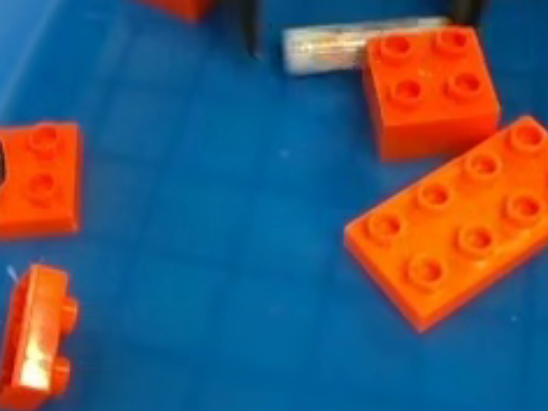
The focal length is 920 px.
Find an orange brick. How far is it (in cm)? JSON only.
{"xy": [430, 91], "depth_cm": 23.6}
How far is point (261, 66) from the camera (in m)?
0.266
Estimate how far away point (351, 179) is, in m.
0.240
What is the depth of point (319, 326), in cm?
21.6
